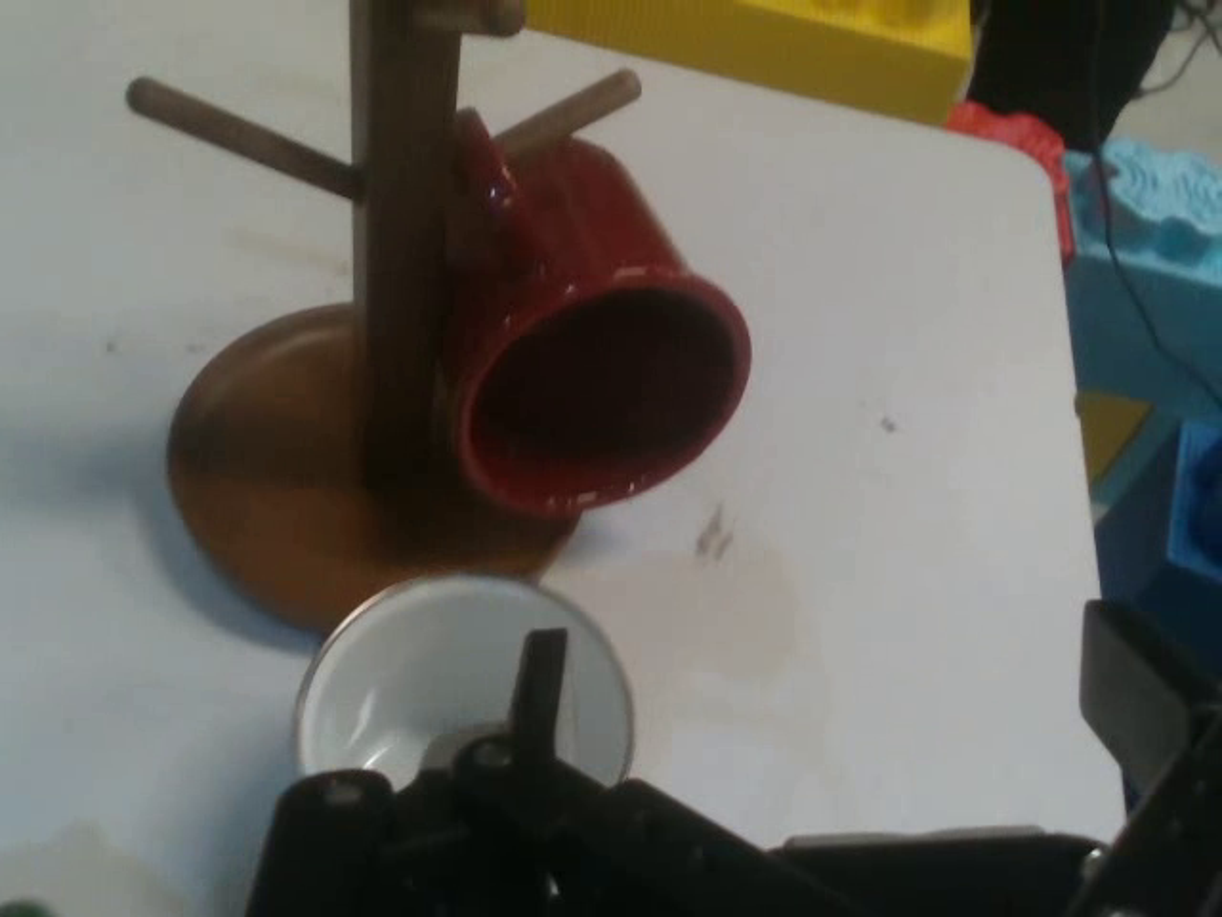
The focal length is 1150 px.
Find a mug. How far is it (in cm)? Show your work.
Pixel: (596, 362)
Edges: (586, 509), (608, 154)
Size in pixels = sqrt((608 - 586)^2 + (509 - 154)^2) = 356 px
Real size ≈ 11.6 cm
Distance = focal length * real size / size in pixels = 1150 * 11.6 / 356 = 37.5 cm
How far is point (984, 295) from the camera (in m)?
0.560
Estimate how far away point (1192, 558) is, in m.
0.819
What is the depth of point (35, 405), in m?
0.421
